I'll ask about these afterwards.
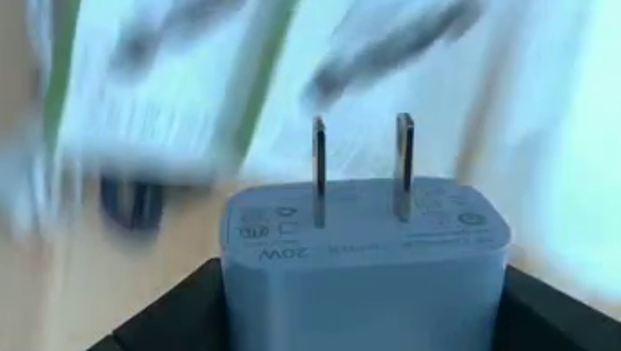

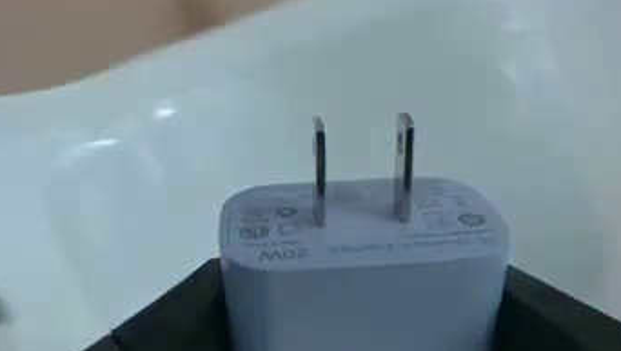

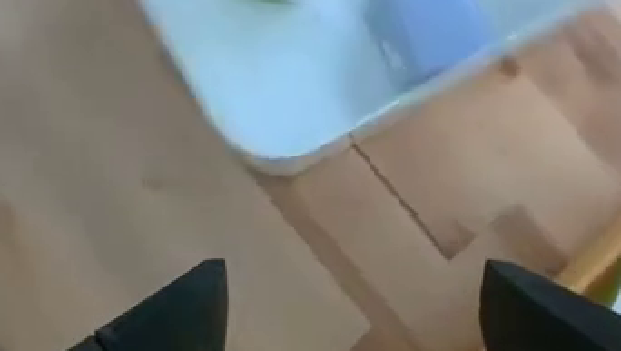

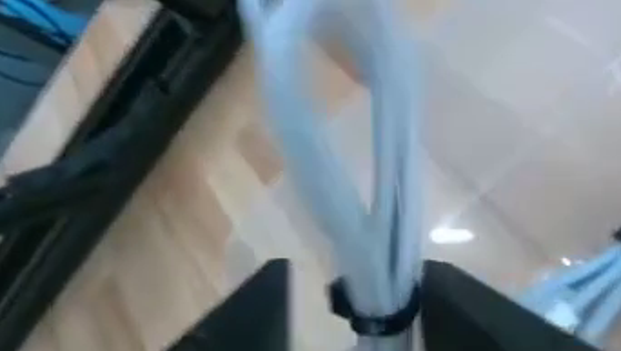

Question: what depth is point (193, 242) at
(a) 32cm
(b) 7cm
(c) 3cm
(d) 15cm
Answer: (a)

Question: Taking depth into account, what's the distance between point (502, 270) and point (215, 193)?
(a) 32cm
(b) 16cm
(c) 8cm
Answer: (b)

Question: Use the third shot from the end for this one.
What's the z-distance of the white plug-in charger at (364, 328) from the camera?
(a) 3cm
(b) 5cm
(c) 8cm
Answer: (c)

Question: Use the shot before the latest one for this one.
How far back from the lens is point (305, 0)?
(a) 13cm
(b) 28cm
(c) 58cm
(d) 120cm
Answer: (b)

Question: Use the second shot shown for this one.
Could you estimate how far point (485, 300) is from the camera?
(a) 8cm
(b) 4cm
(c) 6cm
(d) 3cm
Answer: (a)

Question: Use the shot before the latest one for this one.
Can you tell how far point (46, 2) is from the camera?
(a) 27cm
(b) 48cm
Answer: (a)

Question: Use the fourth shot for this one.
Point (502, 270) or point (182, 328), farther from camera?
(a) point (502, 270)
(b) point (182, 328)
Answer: (b)

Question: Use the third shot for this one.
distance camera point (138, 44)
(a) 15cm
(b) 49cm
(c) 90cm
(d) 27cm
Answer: (d)

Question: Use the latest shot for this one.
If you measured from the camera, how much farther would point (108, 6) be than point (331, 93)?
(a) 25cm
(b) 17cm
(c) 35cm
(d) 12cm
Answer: (b)

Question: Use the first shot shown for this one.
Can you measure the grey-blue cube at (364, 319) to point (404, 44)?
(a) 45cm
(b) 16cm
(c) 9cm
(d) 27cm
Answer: (b)

